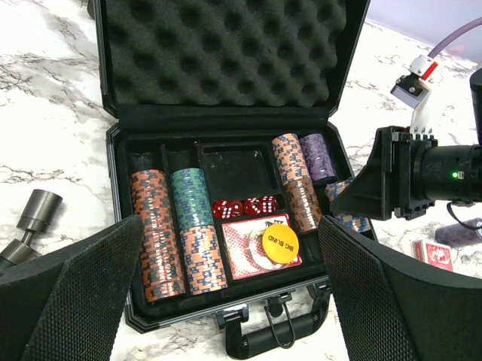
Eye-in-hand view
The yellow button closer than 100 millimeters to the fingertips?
No

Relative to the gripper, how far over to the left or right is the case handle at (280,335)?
For the case handle at (280,335): 49 millimeters right.

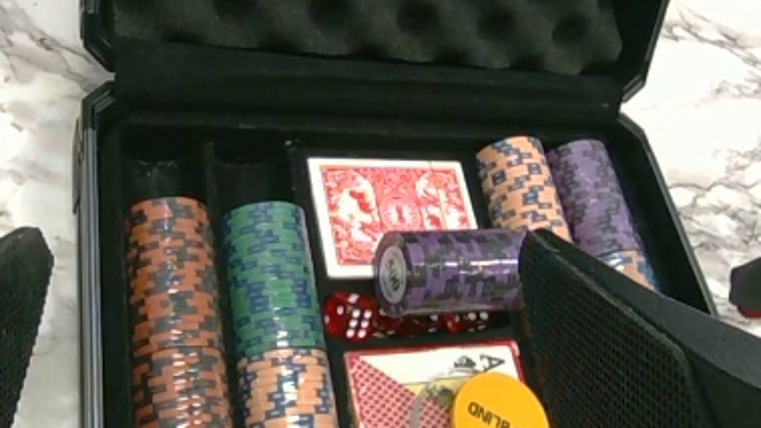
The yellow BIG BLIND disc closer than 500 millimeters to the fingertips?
Yes

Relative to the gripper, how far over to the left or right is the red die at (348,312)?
For the red die at (348,312): 21 millimeters right.

